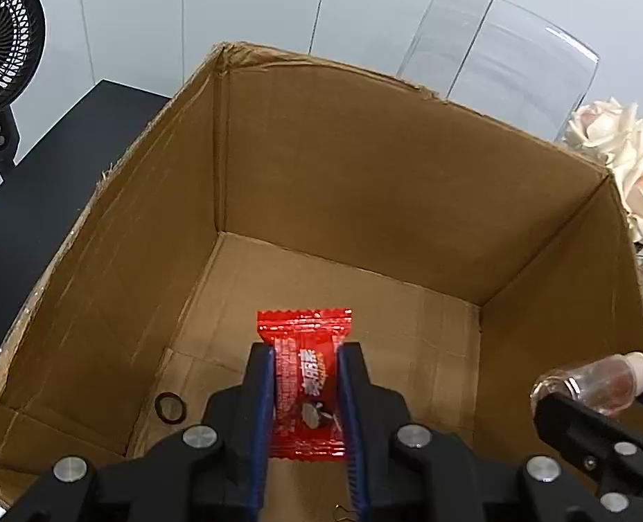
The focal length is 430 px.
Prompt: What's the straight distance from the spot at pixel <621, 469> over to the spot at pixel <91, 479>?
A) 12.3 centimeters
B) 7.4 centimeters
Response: A) 12.3 centimeters

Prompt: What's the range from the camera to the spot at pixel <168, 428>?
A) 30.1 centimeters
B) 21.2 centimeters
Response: A) 30.1 centimeters

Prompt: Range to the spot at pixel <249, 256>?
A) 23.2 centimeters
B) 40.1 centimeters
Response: B) 40.1 centimeters

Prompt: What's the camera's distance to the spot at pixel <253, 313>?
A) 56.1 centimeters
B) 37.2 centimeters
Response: B) 37.2 centimeters

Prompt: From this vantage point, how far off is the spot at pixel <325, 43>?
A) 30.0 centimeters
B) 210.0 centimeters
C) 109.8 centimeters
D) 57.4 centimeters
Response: C) 109.8 centimeters

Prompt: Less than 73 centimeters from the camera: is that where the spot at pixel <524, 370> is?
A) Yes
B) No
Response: A) Yes

